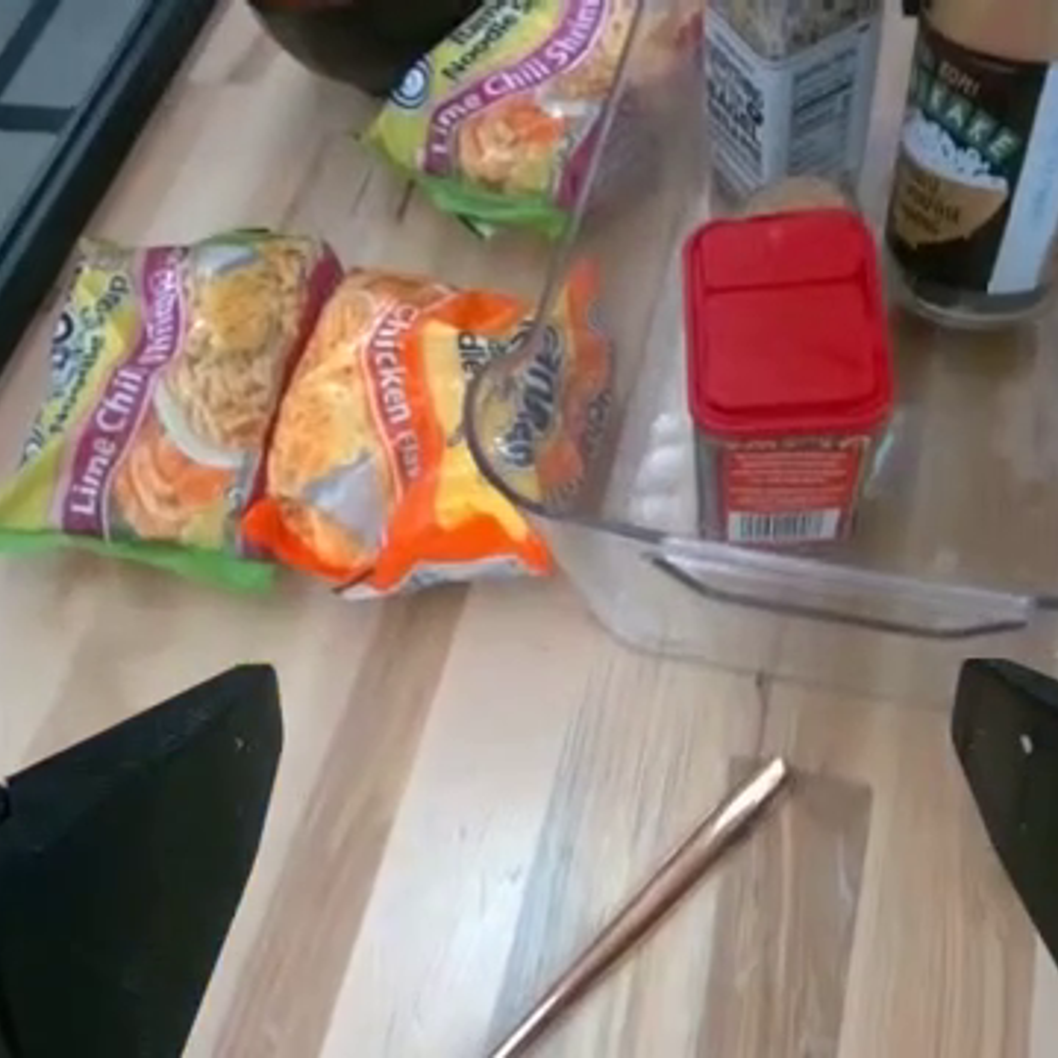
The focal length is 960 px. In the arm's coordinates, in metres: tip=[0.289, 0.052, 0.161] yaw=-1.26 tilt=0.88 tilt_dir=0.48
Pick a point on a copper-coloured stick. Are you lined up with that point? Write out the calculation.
Copper-coloured stick: at (648, 912)
Where the gripper would land, going straight down: (715, 918)
Error right in the image: about -0.017 m
Error up in the image: about 0.002 m
Image right, in the arm's axes = (cos(yaw), sin(yaw)) = (cos(-1.26), sin(-1.26)) = (0.306, -0.952)
Image up, in the arm's axes = (-sin(yaw), cos(yaw)) = (0.952, 0.306)
Move = error right * image right + error up * image up = -0.017 * (0.306, -0.952) + 0.002 * (0.952, 0.306) = (-0.003, 0.017) m
Goal = tip + move = (0.289, 0.052) + (-0.003, 0.017) = (0.286, 0.069) m
Distance to move = sqrt((-0.003)^2 + 0.017^2) = 0.017 m
Lined up (within 0.02 m)? 0.017 < 0.02, so yes
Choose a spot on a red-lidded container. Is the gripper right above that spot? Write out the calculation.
Red-lidded container: at (783, 371)
Where the gripper would land, going straight down: (715, 918)
Error right in the image: about 0.031 m
Error up in the image: about 0.109 m
Image right, in the arm's axes = (cos(yaw), sin(yaw)) = (cos(-1.26), sin(-1.26)) = (0.306, -0.952)
Image up, in the arm's axes = (-sin(yaw), cos(yaw)) = (0.952, 0.306)
Move = error right * image right + error up * image up = 0.031 * (0.306, -0.952) + 0.109 * (0.952, 0.306) = (0.113, 0.004) m
Goal = tip + move = (0.289, 0.052) + (0.113, 0.004) = (0.402, 0.056) m
Distance to move = sqrt(0.113^2 + 0.004^2) = 0.113 m
Lined up (within 0.02 m)? 0.113 >= 0.02, so no
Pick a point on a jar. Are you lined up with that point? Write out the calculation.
Jar: at (1038, 148)
Where the gripper would land, going straight down: (715, 918)
Error right in the image: about 0.102 m
Error up in the image: about 0.168 m
Image right, in the arm's axes = (cos(yaw), sin(yaw)) = (cos(-1.26), sin(-1.26)) = (0.306, -0.952)
Image up, in the arm's axes = (-sin(yaw), cos(yaw)) = (0.952, 0.306)
Move = error right * image right + error up * image up = 0.102 * (0.306, -0.952) + 0.168 * (0.952, 0.306) = (0.191, -0.046) m
Goal = tip + move = (0.289, 0.052) + (0.191, -0.046) = (0.480, 0.006) m
Distance to move = sqrt(0.191^2 + (-0.046)^2) = 0.196 m
Lined up (within 0.02 m)? 0.196 >= 0.02, so no
